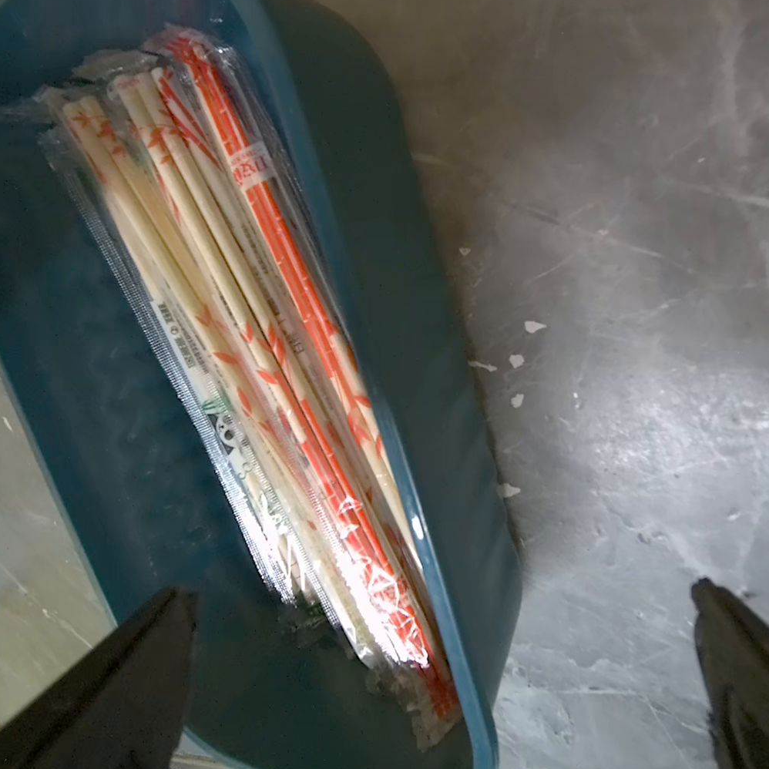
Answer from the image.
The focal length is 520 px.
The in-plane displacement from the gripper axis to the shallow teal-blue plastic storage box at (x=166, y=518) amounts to 12 centimetres left and 9 centimetres down.
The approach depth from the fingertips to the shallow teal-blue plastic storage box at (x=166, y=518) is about 11 centimetres.
